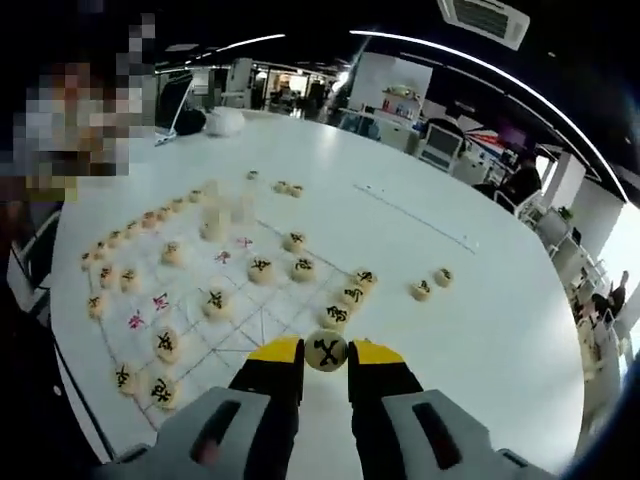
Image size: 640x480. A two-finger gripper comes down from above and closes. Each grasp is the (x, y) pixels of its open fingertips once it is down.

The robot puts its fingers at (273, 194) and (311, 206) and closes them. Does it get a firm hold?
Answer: No

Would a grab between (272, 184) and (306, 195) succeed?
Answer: Yes

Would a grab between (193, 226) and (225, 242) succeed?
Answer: Yes

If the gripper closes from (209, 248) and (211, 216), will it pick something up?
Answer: Yes

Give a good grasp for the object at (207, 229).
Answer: [[201, 226], [222, 235]]

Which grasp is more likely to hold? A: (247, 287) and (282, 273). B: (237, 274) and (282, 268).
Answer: B

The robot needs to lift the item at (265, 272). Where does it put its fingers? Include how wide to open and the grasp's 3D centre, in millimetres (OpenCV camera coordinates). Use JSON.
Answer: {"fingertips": [[237, 271], [283, 270]], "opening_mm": 48, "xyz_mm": [-66, 31, 207]}

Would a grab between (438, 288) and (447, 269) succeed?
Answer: Yes

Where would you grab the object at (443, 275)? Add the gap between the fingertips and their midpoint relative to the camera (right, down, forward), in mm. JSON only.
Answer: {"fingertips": [[430, 267], [455, 288]], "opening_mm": 47, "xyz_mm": [159, 50, 252]}

